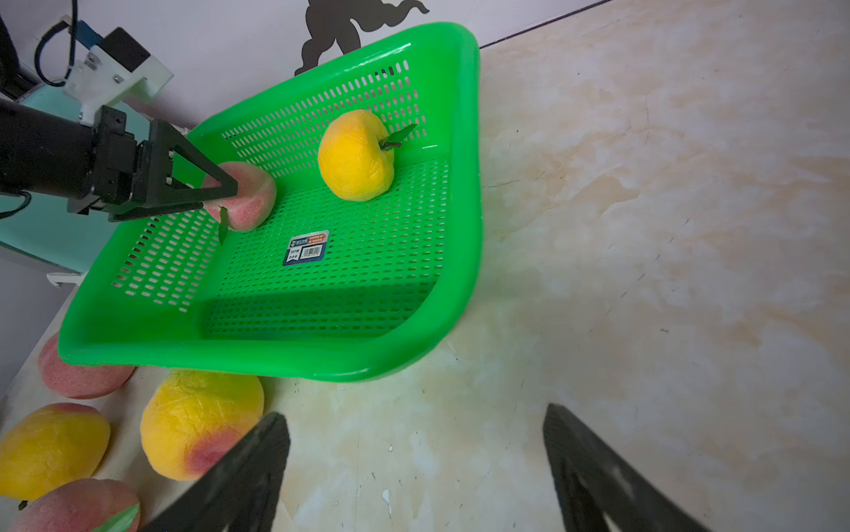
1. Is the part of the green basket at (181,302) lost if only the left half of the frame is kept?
no
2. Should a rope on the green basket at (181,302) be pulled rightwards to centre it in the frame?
yes
